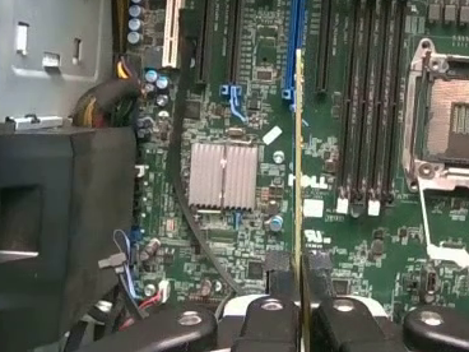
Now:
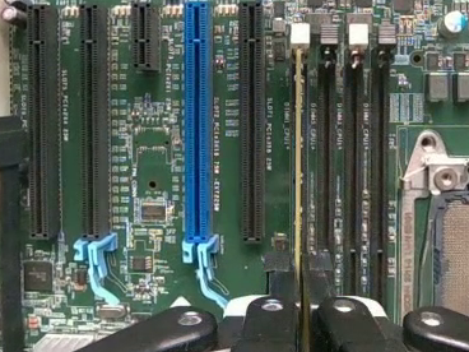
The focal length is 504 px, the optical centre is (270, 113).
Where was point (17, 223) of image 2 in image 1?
[188, 73]
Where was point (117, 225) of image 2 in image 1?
[242, 81]
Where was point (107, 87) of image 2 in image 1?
[243, 0]
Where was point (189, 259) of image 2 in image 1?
[288, 97]
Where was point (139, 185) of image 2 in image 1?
[257, 59]
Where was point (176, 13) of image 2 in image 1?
out of view
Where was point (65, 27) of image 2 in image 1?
out of view
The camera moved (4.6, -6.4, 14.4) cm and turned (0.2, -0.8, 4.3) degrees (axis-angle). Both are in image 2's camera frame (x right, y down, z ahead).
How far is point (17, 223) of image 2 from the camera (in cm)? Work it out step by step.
Same point in image 1: (188, 73)
Lens distortion: small
Without the rotation = (188, 73) rotated by (-0.2, 0.8, -4.3) degrees = (193, 81)
Disparity in x = 193 − 17 = 176 px
Pixels from centre = 193 − 270 = -77 px
Depth = (focal length × move right − pixels from centre × move ahead) ÷ disparity = (504 × 4.6 − (-77) × 14.4) ÷ 176 = (2318.4 − (-1108.8)) ÷ 176 = 3427.2 ÷ 176 = 19.5 cm
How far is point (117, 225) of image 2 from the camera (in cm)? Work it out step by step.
Same point in image 1: (242, 81)
Lens distortion: small
Without the rotation = (242, 81) rotated by (-0.2, 0.8, -4.3) degrees = (247, 85)
Disparity in y = 85 − 225 = -140 px
Pixels from centre = 85 − 113 = -28 px
Depth = (focal length × move down − pixels from centre × move ahead) ÷ disparity = (504 × (-6.4) − (-28) × 14.4) ÷ (-140) = (-3225.6 − (-403.2)) ÷ (-140) = -2822.4 ÷ (-140) = 20.2 cm
